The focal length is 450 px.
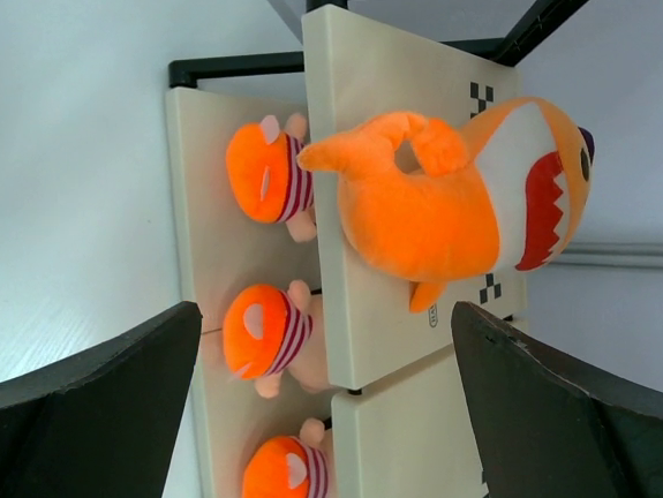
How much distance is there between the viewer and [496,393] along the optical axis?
109mm

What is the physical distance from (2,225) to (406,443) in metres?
0.339

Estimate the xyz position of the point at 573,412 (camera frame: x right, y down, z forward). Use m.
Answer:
(0.041, 0.027, 0.075)

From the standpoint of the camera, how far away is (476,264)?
0.261m

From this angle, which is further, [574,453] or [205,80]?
[205,80]

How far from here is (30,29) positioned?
35.1 cm

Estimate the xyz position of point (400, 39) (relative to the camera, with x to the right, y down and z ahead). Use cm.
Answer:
(4.6, -13.9, 29.9)

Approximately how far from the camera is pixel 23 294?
1.154ft

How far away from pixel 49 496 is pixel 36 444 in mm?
11

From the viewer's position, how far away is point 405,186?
22.6 cm

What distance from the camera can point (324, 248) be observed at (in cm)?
27.6

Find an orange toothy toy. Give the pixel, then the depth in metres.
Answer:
(453, 205), 0.245 metres

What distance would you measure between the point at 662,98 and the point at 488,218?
0.491m

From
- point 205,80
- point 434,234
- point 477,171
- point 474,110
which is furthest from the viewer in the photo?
point 205,80

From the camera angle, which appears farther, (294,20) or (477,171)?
(294,20)

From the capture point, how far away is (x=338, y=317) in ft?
0.904

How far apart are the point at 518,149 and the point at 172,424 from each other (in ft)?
0.760

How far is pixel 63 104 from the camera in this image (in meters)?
0.368
